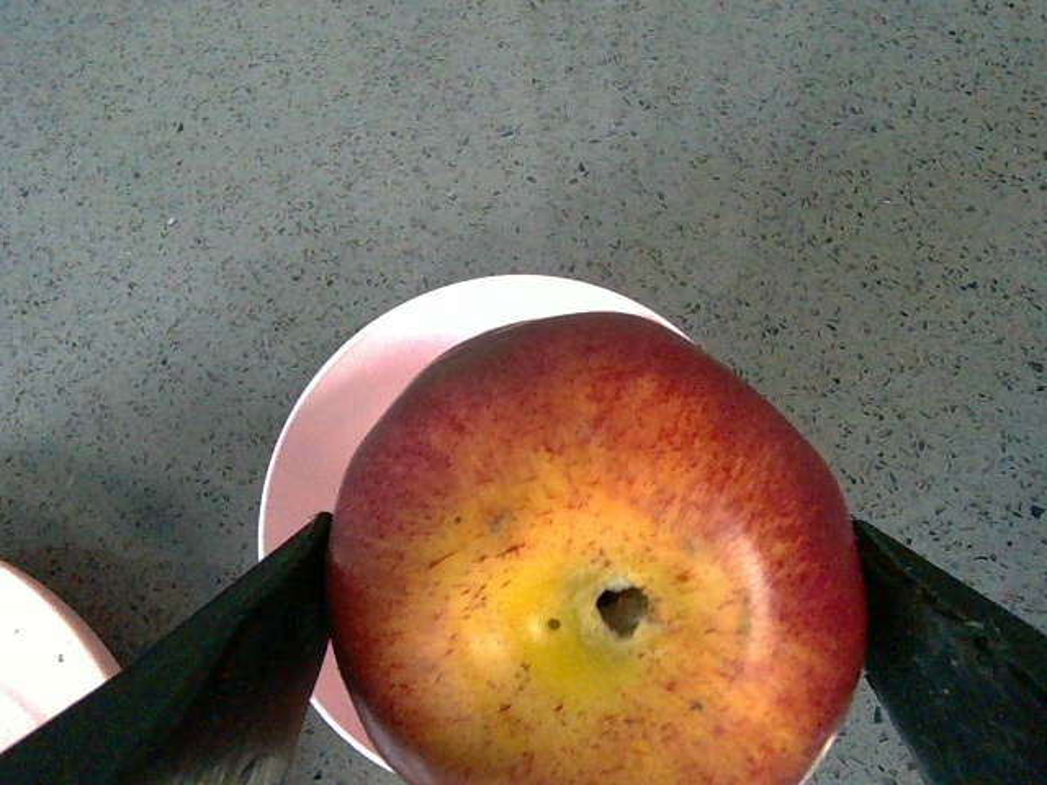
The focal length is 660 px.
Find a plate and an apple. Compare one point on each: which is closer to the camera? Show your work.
Plate: pixel (368, 372), depth ≈ 16.8 cm
Apple: pixel (594, 576), depth ≈ 7.3 cm
Compare the depths: 7.3 < 16.8
Closer: apple
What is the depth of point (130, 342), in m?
0.23
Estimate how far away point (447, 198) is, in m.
0.23
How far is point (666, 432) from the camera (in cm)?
7.5
